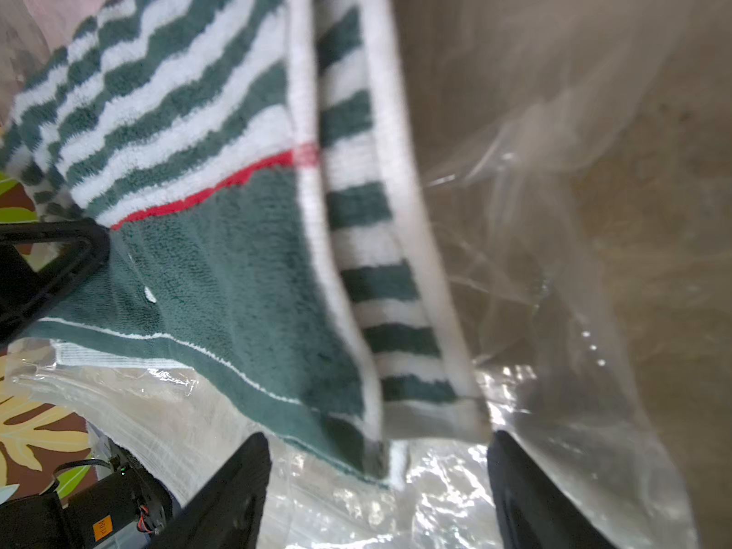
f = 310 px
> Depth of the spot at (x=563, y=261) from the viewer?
It's roughly 0.085 meters from the lens.
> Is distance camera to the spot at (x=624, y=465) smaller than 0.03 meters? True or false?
False.
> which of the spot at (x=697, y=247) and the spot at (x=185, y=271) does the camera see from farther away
Probably the spot at (x=185, y=271).
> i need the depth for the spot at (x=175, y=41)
Looks like 0.098 meters.
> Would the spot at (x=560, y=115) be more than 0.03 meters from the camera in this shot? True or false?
True.
